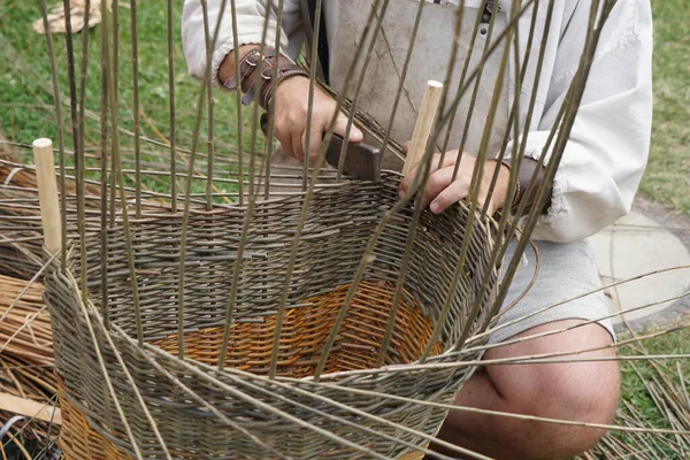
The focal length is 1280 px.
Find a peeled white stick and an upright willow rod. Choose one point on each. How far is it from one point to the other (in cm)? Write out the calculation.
Peeled white stick: pixel (47, 194), depth ≈ 141.9 cm
Upright willow rod: pixel (475, 198), depth ≈ 138.0 cm
Offset across the image ≈ 47.1 cm
Depth offset = 141.9 − 138.0 = 3.9 cm
Distance = √(offset across the image² + depth offset²) = √(47.1² + 3.9²) = 47.3 cm
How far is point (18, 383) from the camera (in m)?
1.935
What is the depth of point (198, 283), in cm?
171.2
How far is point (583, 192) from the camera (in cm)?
177.7
